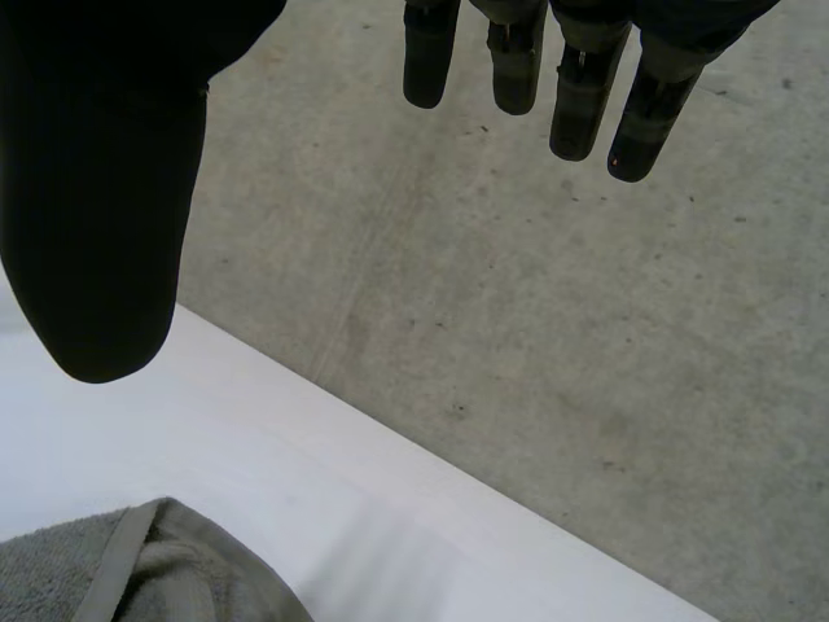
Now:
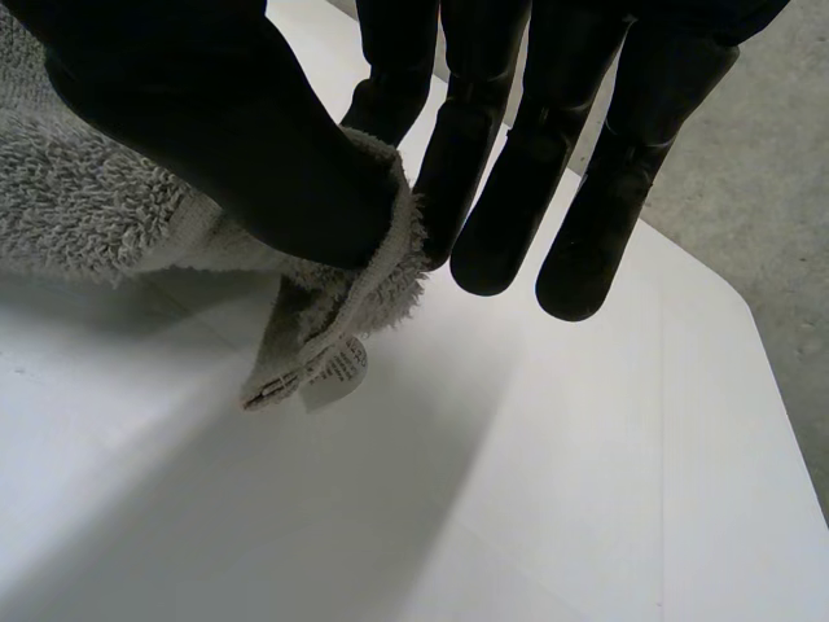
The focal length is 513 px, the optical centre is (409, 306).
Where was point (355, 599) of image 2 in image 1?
out of view
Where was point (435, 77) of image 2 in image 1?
[421, 448]
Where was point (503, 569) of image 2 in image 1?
out of view
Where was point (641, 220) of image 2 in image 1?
[632, 569]
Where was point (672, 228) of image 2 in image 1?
[662, 575]
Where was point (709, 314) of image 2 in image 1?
out of view
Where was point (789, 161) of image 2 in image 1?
[746, 514]
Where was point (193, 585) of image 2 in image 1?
out of view
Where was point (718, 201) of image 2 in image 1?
[696, 549]
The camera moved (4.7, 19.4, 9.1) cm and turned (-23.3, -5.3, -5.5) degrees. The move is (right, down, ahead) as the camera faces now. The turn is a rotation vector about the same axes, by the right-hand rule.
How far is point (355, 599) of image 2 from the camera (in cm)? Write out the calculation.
In image 1: out of view, so can't triangulate
Estimated depth: about 14.0 cm
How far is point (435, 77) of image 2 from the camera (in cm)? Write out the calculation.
In image 1: (421, 448)
Lens distortion: small
With the camera's turn undone = (421, 448) rotated by (23.3, 5.3, 5.5) degrees = (465, 239)
Shift in y = 239 - 77 = 162 px
Pixels from centre = 239 - 306 = -67 px
Depth = (focal length * move down - pixels from centre * move ahead) / shift = (513 * 19.4 - (-67) * 9.1) / 162 = (9952.2 - (-609.7)) / 162 = 10561.9 / 162 = 65.2 cm
